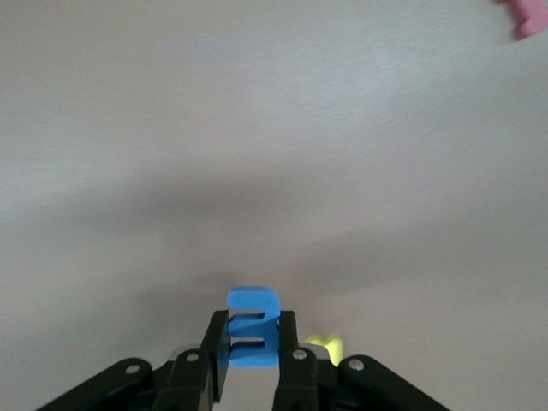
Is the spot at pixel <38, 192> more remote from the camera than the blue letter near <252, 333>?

Yep.

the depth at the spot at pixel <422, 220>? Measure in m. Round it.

0.20m.

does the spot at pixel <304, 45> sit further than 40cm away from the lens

Nope.

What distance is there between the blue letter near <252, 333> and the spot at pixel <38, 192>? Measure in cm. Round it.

15cm.

